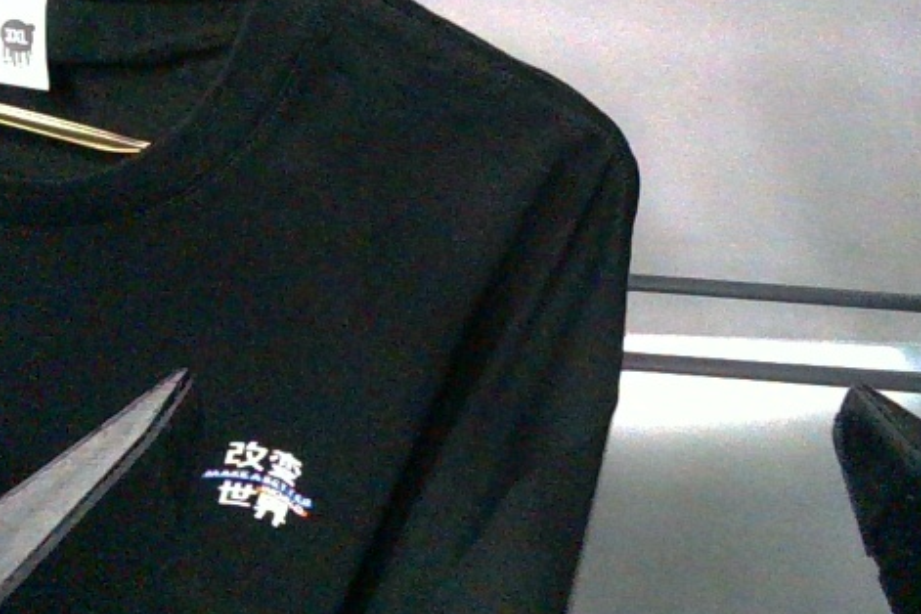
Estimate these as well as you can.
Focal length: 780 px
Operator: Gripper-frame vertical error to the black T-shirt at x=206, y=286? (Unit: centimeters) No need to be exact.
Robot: Down by 7 cm
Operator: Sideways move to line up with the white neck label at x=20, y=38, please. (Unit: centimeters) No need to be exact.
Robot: Left by 14 cm
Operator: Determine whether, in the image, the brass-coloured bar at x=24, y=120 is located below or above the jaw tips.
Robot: Above
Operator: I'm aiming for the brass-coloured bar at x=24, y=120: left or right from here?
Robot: Left
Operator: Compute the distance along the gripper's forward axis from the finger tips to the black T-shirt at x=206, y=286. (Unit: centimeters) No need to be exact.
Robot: Approximately 13 cm
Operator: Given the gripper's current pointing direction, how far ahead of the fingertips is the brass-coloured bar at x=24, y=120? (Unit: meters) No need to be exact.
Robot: Approximately 0.16 m
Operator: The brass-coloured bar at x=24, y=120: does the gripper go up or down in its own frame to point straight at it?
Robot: Down
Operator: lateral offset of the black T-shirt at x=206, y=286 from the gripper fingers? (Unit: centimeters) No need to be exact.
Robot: Left by 9 cm
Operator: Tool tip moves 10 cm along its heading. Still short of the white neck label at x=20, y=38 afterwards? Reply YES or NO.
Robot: YES
